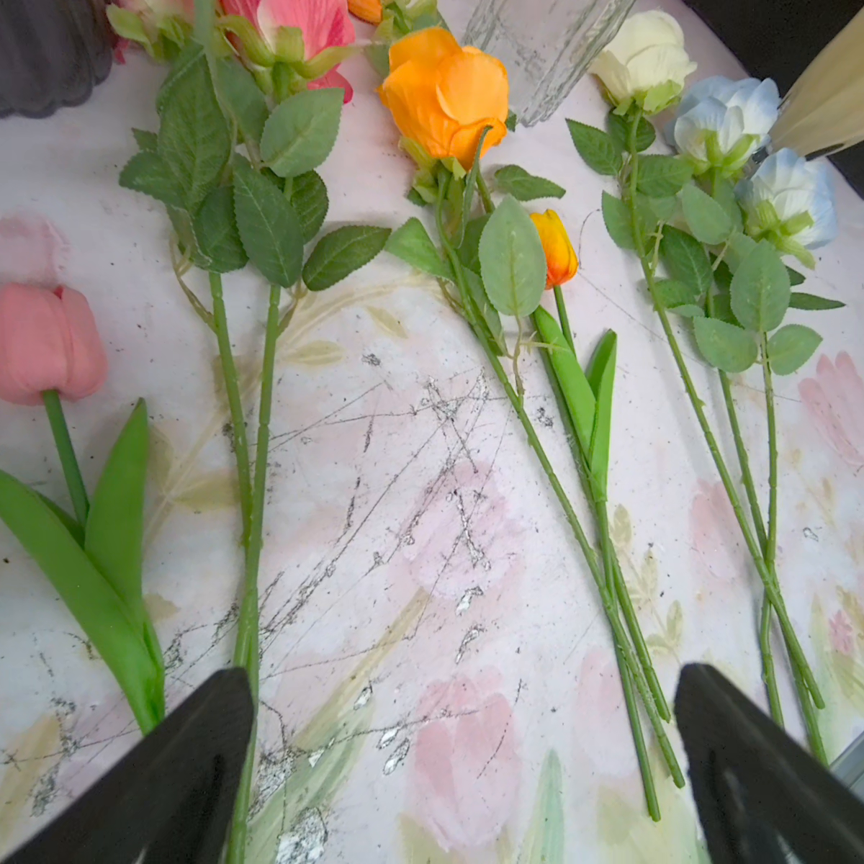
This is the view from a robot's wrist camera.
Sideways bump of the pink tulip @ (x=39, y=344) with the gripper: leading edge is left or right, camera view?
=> Left.
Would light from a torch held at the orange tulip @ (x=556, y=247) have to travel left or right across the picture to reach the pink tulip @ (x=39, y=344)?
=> Left.
